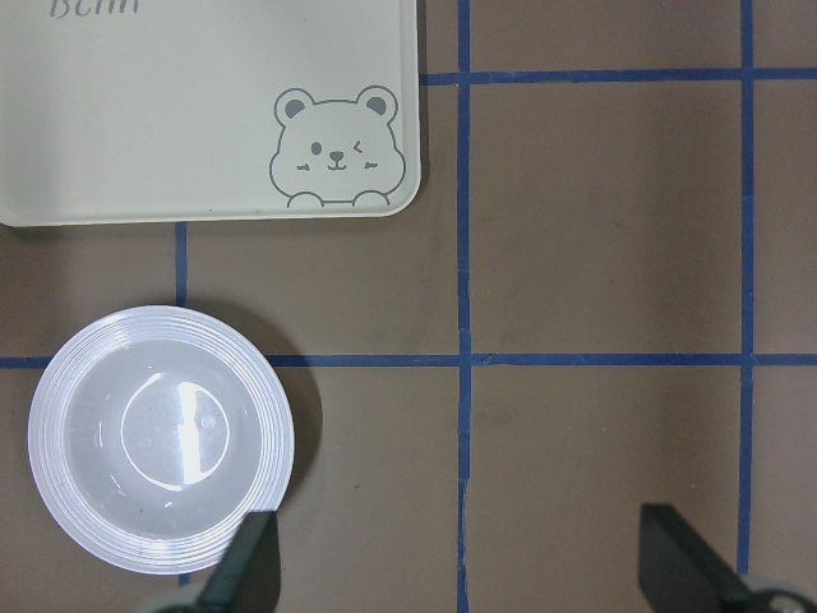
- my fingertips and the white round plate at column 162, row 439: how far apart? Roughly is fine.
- Roughly 42 cm
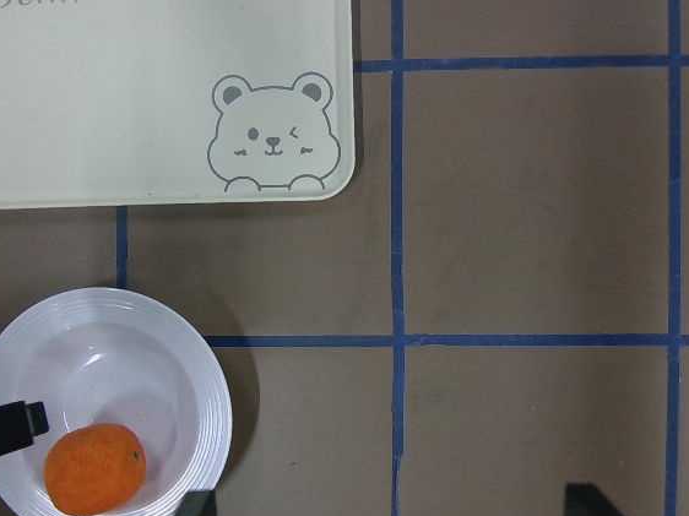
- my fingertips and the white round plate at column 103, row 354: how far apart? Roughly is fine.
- Roughly 41 cm
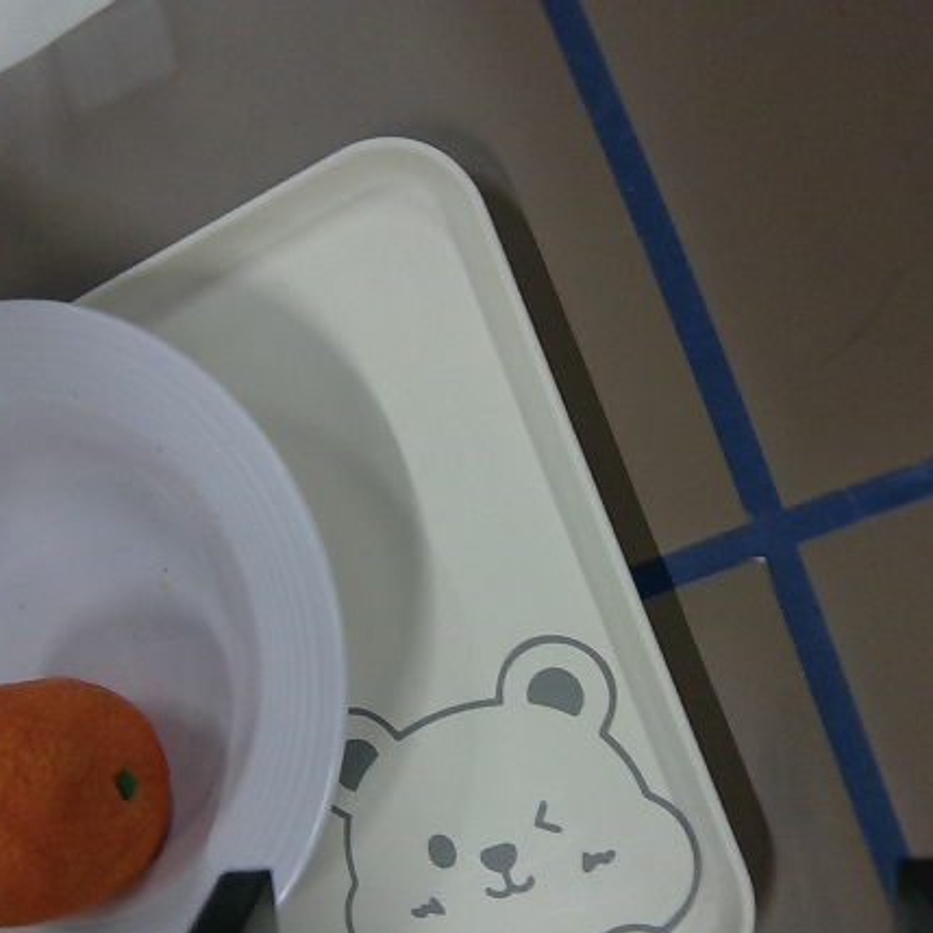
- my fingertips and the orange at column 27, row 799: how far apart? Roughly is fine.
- Roughly 19 cm
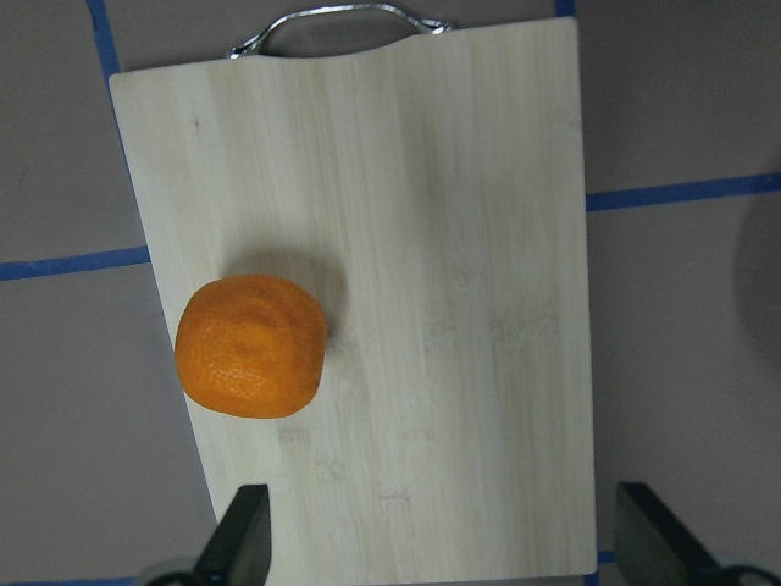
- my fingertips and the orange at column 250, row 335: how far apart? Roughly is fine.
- Roughly 13 cm
